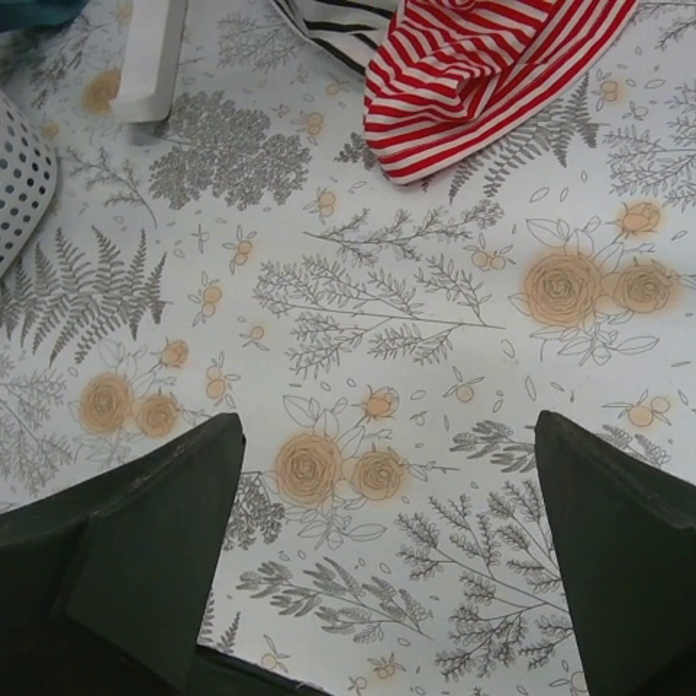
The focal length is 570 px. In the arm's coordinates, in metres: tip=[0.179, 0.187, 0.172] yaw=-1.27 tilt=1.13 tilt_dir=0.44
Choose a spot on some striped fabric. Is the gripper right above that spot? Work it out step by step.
Striped fabric: pixel (461, 71)
Spot straight below the gripper: (475, 461)
Error right in the picture ≈ 0.004 m
Error up in the picture ≈ 0.206 m
Picture right, in the arm's axes = (cos(yaw), sin(yaw)) = (cos(-1.27), sin(-1.27)) = (0.296, -0.955)
Picture up, in the arm's axes = (-sin(yaw), cos(yaw)) = (0.955, 0.296)
Move = error right × picture right + error up × picture up = 0.004 × (0.296, -0.955) + 0.206 × (0.955, 0.296) = (0.198, 0.057) m
Goal = tip + move = (0.179, 0.187) + (0.198, 0.057) = (0.377, 0.244) m
Length of the move = √(0.198² + 0.057²) = 0.206 m
Lined up (within 0.02 m)? 0.206 ≥ 0.02, so no
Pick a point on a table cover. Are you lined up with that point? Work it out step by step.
Table cover: pixel (635, 268)
Spot straight below the gripper: (475, 461)
Error right in the picture ≈ 0.088 m
Error up in the picture ≈ 0.099 m
Picture right, in the arm's axes = (cos(yaw), sin(yaw)) = (cos(-1.27), sin(-1.27)) = (0.296, -0.955)
Picture up, in the arm's axes = (-sin(yaw), cos(yaw)) = (0.955, 0.296)
Move = error right × picture right + error up × picture up = 0.088 × (0.296, -0.955) + 0.099 × (0.955, 0.296) = (0.121, -0.055) m
Goal = tip + move = (0.179, 0.187) + (0.121, -0.055) = (0.300, 0.132) m
Length of the move = √(0.121² + (-0.055)²) = 0.133 m
Lined up (within 0.02 m)? 0.133 ≥ 0.02, so no
